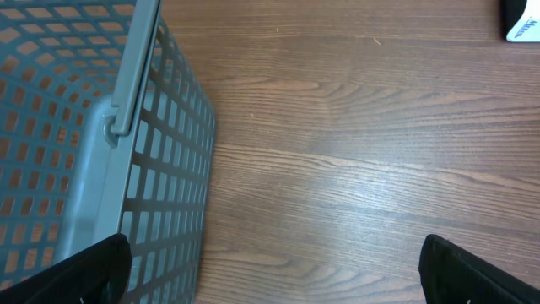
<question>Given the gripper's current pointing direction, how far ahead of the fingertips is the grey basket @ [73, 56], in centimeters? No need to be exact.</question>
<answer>About 34 centimeters, forward only.</answer>
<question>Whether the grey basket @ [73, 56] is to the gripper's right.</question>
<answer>Nope</answer>
